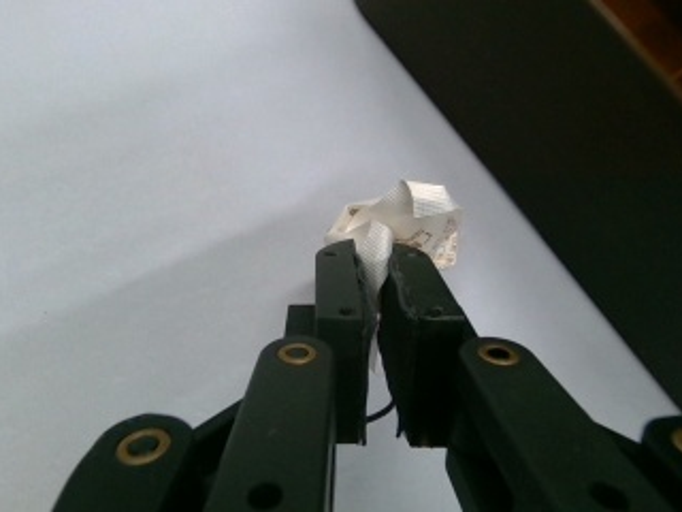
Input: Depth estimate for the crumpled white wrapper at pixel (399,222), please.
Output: 10.3 cm.
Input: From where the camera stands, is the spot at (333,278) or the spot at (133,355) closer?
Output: The spot at (333,278).
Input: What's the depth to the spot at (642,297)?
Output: 13.5 cm.
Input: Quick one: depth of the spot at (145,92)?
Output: 14.5 cm.
